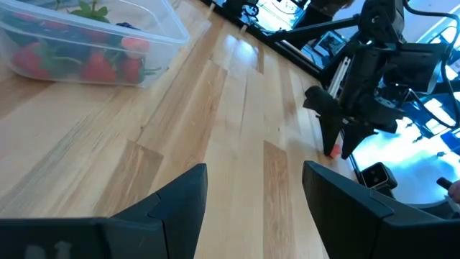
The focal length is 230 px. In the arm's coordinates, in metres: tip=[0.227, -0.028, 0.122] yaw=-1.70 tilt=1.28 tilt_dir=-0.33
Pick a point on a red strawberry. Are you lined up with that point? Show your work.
Red strawberry: at (98, 72)
Going straight down, the gripper lands: below the picture
Offset right in the picture: about -0.116 m
Offset up in the picture: about 0.154 m
Picture right, in the arm's axes = (cos(yaw), sin(yaw)) = (cos(-1.70), sin(-1.70)) = (-0.129, -0.992)
Picture up, in the arm's axes = (-sin(yaw), cos(yaw)) = (0.992, -0.129)
Move = offset right * picture right + offset up * picture up = -0.116 * (-0.129, -0.992) + 0.154 * (0.992, -0.129) = (0.168, 0.095) m
New position = tip + move = (0.227, -0.028) + (0.168, 0.095) = (0.395, 0.067) m
Length of the move = sqrt(0.168^2 + 0.095^2) = 0.193 m
Lined up (within 0.02 m)? 0.193 >= 0.02, so no
